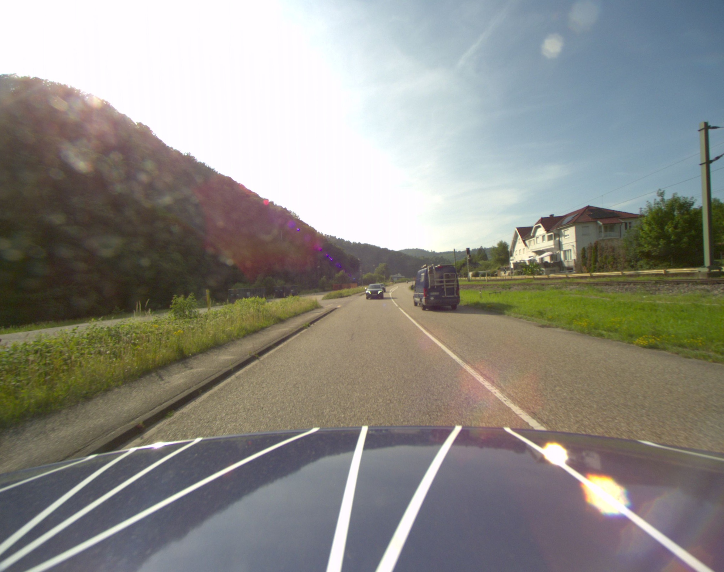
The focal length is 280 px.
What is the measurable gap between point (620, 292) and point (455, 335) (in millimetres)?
10663

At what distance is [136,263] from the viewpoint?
8013cm

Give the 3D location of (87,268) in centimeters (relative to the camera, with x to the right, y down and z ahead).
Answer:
(-6761, -433, 6889)

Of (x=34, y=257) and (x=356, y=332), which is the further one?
(x=34, y=257)

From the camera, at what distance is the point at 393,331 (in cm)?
971

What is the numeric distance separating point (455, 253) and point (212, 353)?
62.5 meters

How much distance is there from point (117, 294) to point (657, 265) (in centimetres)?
10784

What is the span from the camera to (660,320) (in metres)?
7.45

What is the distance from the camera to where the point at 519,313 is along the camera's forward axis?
11.9m

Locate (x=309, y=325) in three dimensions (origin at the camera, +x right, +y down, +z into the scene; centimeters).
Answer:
(-217, 163, 1140)

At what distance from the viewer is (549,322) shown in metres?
9.52

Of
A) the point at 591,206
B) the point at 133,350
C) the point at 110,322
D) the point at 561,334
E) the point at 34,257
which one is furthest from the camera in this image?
the point at 34,257

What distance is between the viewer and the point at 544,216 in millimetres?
54957

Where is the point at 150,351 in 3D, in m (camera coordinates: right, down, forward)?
(-4.34, 1.34, 5.72)

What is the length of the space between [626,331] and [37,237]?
9324 cm

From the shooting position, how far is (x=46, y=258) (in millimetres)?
58710

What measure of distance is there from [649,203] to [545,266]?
959 inches

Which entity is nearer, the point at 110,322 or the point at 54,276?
the point at 110,322

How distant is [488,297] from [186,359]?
1971cm

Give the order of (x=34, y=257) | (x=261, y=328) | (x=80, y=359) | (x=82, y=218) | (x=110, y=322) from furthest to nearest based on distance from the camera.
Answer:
(x=82, y=218), (x=34, y=257), (x=110, y=322), (x=261, y=328), (x=80, y=359)

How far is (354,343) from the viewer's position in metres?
7.98

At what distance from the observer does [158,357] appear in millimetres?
5632
